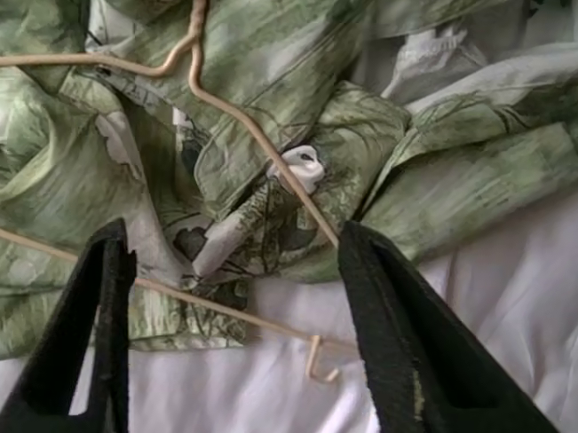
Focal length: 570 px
For pixel (259, 143) versus pixel (517, 290), the deeper object is pixel (517, 290).
Measured point to point, pixel (32, 40) and pixel (259, 143) are twelve centimetres apart.
The distance between the lens and pixel (518, 293) is thirty-eight centimetres.
Pixel (32, 40) sits twenty-five centimetres from the camera.
Pixel (303, 300) appears at a camera distance of thirty-five centimetres.
Pixel (484, 222) appears at a camera distance of thirty-three centimetres.
In this image, the depth of pixel (562, 89) is roughly thirty-one centimetres.
